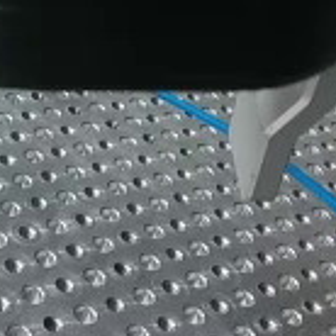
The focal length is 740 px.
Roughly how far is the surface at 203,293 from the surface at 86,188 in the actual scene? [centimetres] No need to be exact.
7 cm
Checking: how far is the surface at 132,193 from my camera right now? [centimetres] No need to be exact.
33 cm
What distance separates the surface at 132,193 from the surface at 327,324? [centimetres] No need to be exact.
10 cm
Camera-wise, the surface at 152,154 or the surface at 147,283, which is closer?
The surface at 147,283
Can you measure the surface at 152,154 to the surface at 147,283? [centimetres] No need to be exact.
9 cm
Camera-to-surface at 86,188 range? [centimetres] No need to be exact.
32 cm
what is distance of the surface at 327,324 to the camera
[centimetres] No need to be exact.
31 cm
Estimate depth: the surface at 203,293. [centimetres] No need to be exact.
30 cm
